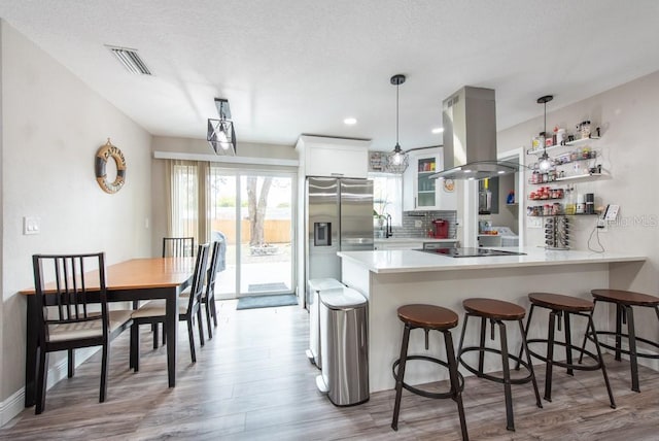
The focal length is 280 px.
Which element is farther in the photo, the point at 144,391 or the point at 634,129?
the point at 634,129

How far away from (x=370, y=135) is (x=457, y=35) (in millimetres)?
2186

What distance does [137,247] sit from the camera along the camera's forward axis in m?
3.58

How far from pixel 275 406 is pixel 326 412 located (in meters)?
0.35

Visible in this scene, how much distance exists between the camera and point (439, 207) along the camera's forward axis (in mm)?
4465

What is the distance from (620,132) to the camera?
256 cm

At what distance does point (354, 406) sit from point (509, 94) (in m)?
3.06

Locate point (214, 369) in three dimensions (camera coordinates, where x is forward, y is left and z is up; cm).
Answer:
(235, 96, -125)

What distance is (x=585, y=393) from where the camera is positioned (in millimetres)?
2002

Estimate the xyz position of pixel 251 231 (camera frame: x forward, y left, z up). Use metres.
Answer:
(4.51, 1.25, -0.17)

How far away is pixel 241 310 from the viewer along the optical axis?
12.7 feet

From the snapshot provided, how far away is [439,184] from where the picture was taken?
446cm

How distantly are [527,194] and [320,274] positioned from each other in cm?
280

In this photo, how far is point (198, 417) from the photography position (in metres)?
1.76

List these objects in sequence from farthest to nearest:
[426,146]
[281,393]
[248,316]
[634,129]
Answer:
[426,146] → [248,316] → [634,129] → [281,393]

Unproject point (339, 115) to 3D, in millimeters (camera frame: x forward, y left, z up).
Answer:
(3275, -115, 1225)

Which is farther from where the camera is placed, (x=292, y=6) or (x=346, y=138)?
(x=346, y=138)

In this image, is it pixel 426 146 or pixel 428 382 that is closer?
pixel 428 382

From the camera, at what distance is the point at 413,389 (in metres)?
1.64

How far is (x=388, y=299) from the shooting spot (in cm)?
205

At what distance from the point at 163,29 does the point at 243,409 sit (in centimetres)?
252

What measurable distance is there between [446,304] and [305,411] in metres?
1.26

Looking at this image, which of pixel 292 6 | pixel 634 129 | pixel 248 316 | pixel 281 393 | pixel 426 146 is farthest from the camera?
pixel 426 146
